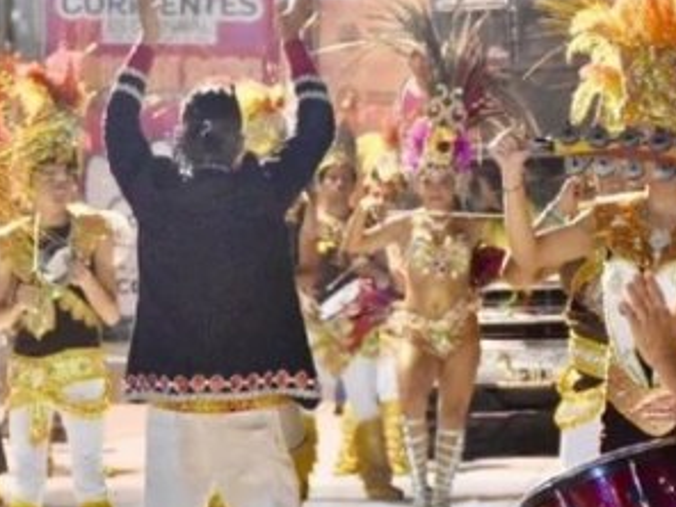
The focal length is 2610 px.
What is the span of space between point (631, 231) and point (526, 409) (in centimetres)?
1045

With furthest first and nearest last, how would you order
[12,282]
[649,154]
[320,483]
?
[320,483] → [12,282] → [649,154]

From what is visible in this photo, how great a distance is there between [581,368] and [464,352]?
5.00 meters

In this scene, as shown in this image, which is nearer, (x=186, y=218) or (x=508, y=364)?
(x=186, y=218)

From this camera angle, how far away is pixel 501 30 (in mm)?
22048

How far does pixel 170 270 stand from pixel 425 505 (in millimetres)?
5971

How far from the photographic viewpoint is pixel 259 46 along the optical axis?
1977cm

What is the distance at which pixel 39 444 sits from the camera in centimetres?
1126

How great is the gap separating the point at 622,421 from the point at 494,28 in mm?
13864

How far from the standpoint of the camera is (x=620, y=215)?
833 cm

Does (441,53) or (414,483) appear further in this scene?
(414,483)

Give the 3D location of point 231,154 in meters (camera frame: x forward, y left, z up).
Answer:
(8.58, 0.35, 0.33)

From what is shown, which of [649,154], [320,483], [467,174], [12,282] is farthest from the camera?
[320,483]

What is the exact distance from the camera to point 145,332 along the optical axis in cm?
858

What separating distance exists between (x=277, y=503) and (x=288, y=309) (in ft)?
2.10

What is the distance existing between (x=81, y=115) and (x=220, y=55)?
8.36m

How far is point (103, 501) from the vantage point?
11.5 m

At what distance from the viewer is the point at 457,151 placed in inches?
515

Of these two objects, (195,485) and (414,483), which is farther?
(414,483)

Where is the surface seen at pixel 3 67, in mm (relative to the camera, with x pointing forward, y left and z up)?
(10797, 1373, 764)

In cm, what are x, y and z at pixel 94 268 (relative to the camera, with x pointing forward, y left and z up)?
(1125, 104, -6)

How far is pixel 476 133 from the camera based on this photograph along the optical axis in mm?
13090

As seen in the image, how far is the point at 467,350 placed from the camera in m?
14.1
